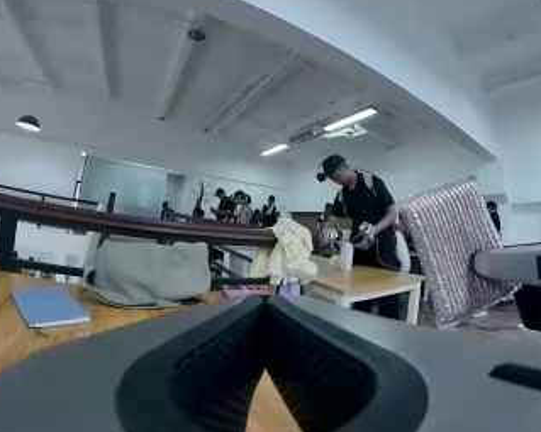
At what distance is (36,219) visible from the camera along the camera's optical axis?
0.718m

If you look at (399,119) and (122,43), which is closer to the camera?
(122,43)

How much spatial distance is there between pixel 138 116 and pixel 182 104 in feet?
3.432

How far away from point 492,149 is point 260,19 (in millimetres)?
3670

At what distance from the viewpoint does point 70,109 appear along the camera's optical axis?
4133 millimetres

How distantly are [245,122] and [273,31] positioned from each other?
4254 mm

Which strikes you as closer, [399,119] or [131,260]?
[131,260]

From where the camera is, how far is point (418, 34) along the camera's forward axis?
193.8cm

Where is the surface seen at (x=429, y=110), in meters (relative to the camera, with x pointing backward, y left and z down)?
(-1.993, -1.483, -0.920)

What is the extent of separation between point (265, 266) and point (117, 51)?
13.765ft

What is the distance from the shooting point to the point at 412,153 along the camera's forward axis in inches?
165.07

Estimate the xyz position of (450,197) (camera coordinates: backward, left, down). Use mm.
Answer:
(-209, -166, -12)

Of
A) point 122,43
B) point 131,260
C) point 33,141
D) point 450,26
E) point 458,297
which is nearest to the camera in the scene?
point 458,297

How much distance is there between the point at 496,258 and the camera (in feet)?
0.582

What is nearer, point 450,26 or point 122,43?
point 450,26

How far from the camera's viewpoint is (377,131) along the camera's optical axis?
440.0 cm

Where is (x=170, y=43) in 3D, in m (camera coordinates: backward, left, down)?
(-3.049, 1.492, -2.493)

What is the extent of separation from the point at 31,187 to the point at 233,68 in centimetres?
469.9

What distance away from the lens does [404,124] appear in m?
4.097

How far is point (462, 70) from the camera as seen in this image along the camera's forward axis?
98.02 inches

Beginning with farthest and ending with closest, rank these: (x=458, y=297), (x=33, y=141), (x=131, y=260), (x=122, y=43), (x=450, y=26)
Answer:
(x=33, y=141)
(x=122, y=43)
(x=450, y=26)
(x=131, y=260)
(x=458, y=297)

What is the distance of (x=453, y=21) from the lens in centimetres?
207.7

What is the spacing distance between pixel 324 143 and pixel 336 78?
1.952m
